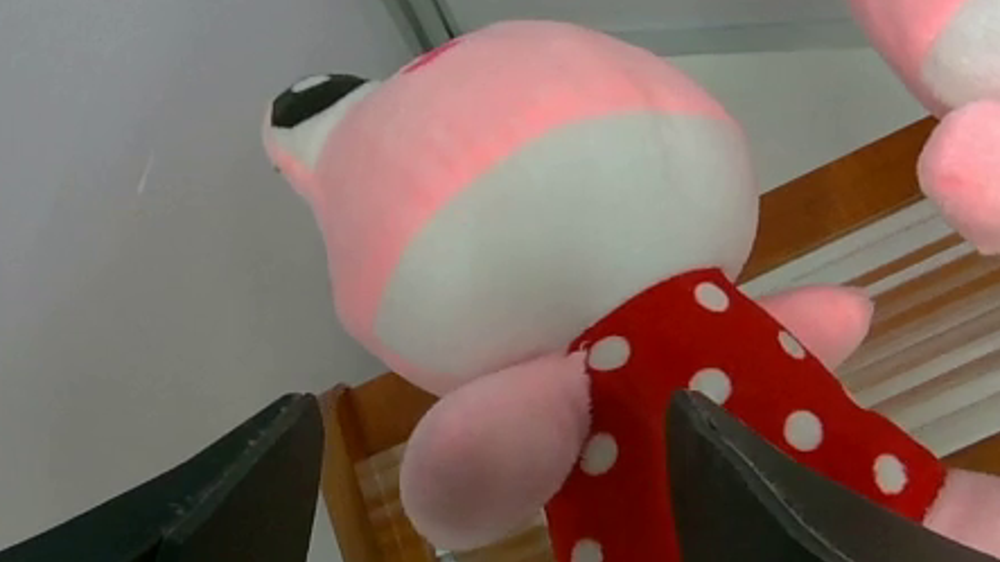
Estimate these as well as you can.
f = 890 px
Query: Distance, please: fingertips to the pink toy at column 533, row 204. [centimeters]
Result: The fingertips are 4.6 centimeters from the pink toy at column 533, row 204.
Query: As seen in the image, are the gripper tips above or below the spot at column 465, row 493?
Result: The gripper tips appear above the spot at column 465, row 493 in the image.
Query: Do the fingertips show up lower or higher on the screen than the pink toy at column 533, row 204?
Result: The fingertips are lower in the photo.
